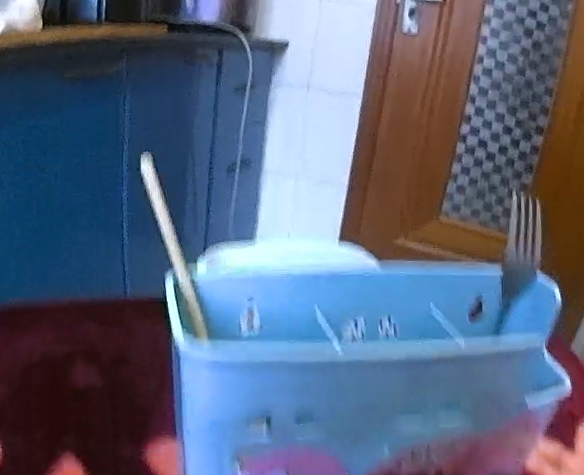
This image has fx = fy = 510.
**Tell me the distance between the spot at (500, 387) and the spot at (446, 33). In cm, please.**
roughly 140.2 cm

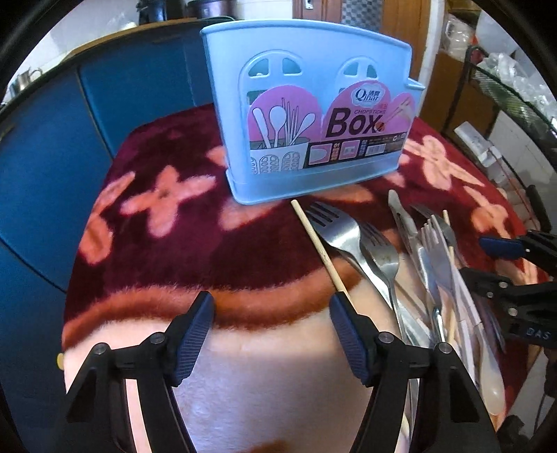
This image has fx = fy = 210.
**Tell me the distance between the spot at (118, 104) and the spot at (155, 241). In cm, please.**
roughly 57.3 cm

